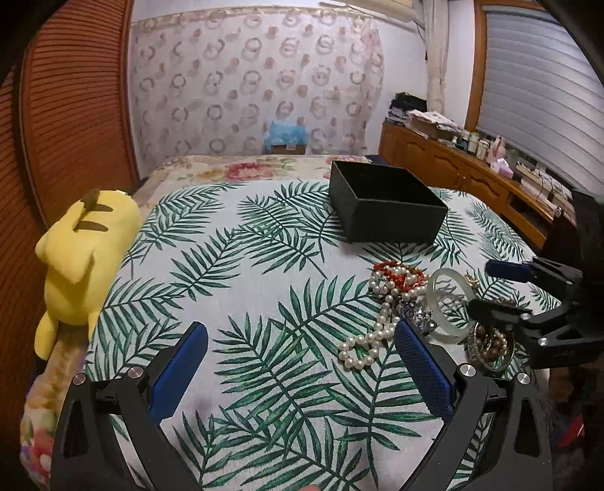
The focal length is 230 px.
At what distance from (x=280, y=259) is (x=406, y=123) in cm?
213.6

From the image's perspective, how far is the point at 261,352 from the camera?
16.0cm

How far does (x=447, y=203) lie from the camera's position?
387 mm

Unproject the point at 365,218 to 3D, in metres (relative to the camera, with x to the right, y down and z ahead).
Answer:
(0.069, -0.042, 0.243)

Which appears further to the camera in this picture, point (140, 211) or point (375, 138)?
point (375, 138)

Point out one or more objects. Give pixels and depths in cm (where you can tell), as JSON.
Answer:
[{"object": "wooden cabinet", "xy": [453, 166], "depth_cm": 128.5}, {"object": "pearl necklace", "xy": [379, 335]}, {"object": "red cord bracelet", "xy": [396, 272]}, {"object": "yellow plush toy", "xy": [83, 257]}, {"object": "open black box", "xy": [384, 204], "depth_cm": 23.1}, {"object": "pale jade bangle", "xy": [433, 298]}]

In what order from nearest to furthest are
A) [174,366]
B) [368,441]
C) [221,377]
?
[174,366] < [368,441] < [221,377]

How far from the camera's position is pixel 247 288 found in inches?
8.09

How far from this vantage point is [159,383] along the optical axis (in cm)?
6.1

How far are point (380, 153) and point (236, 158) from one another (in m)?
1.586

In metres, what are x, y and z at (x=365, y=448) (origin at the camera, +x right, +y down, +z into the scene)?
(0.041, 0.123, 0.108)

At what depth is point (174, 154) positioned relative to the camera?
5.778 ft

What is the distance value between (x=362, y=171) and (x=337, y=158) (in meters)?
1.174

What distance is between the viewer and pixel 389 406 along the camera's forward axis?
0.425 ft

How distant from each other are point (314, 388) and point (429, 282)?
0.139 metres

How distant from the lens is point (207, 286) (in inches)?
7.99

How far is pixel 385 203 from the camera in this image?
0.231 meters

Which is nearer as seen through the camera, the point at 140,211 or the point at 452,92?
the point at 140,211
